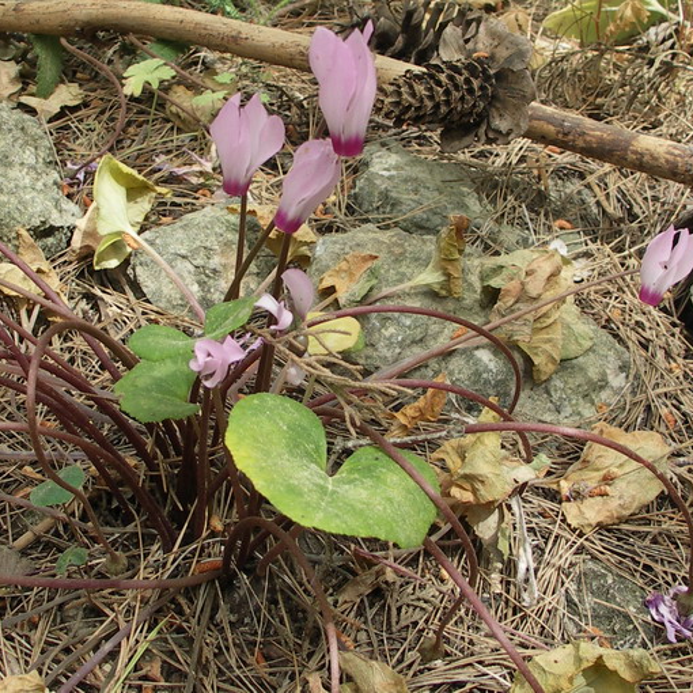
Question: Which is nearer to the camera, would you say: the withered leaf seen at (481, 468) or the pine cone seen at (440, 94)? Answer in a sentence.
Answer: Of the withered leaf seen at (481, 468) and the pine cone seen at (440, 94), the camera is closer to the withered leaf.

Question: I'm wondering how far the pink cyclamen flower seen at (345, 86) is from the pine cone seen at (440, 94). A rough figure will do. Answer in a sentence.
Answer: In the real scene, the pine cone seen at (440, 94) and the pink cyclamen flower seen at (345, 86) are separated by 217 mm, point to point.

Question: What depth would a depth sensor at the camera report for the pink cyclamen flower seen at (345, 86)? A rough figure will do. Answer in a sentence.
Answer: Judging by eye, the pink cyclamen flower seen at (345, 86) is 338 mm from the camera.

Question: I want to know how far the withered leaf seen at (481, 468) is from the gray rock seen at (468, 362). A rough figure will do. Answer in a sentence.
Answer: Measured in 3D, the distance from the withered leaf seen at (481, 468) to the gray rock seen at (468, 362) is 97 mm.

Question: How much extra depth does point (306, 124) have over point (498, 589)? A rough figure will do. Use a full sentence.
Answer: The depth of point (306, 124) minus the depth of point (498, 589) comes out to 172 mm.

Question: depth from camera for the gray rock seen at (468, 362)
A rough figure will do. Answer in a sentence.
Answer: Judging by eye, the gray rock seen at (468, 362) is 490 mm from the camera.

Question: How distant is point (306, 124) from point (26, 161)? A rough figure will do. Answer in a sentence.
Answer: The vector from point (26, 161) to point (306, 124) has a length of 146 mm.

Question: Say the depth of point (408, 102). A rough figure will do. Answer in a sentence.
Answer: From the viewpoint of this photo, point (408, 102) is 545 mm away.

